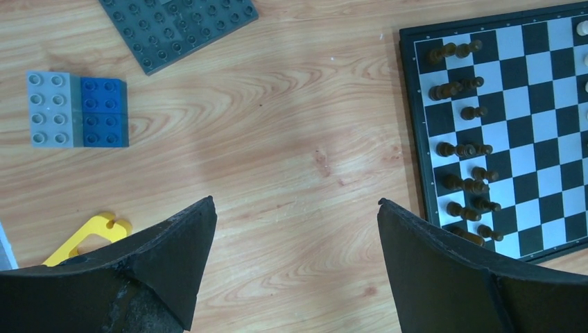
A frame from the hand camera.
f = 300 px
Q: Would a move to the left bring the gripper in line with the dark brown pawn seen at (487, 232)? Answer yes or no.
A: No
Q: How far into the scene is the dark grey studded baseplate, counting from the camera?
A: Approximately 28.7 cm.
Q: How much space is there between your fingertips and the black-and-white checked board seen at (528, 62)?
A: I estimate 37.6 cm.
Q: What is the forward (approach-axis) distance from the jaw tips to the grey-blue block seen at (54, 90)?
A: 12.8 cm along the approach axis.
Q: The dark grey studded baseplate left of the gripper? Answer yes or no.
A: Yes
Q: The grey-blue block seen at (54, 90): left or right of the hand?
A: Easy: left.
